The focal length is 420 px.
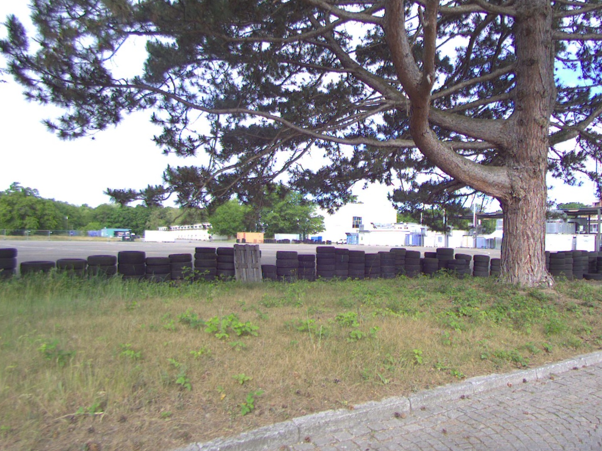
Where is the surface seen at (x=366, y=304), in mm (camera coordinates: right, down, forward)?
(1150, 1325, 7176)

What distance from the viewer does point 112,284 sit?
8781 millimetres

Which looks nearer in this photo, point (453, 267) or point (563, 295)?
point (563, 295)

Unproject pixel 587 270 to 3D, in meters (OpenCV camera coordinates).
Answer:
(11.81, 1.80, 16.47)

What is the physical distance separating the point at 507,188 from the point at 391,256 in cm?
589

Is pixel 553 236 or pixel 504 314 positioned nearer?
pixel 504 314

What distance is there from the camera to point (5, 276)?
8.39 metres

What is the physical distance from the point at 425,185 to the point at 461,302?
23.4 ft

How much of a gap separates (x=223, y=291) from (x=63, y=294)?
8.78 ft

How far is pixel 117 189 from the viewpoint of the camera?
871 centimetres

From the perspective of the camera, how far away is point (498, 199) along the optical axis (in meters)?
9.49

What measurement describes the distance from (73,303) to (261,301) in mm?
2976

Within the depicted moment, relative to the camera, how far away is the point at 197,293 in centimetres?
721

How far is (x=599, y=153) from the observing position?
12902 mm

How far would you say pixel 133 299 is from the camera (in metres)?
6.95

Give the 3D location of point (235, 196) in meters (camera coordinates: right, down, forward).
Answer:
(-1.87, -0.80, 12.12)

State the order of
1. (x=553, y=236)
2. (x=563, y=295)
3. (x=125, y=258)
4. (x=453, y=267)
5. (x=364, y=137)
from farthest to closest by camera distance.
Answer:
(x=553, y=236) > (x=453, y=267) > (x=125, y=258) > (x=364, y=137) > (x=563, y=295)

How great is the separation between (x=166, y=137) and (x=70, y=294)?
11.5 feet

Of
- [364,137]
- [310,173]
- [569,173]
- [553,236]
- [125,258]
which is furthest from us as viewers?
[553,236]

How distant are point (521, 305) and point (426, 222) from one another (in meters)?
9.71

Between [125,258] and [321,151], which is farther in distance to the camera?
[321,151]

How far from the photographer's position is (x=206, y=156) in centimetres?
892

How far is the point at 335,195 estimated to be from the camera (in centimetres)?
1405
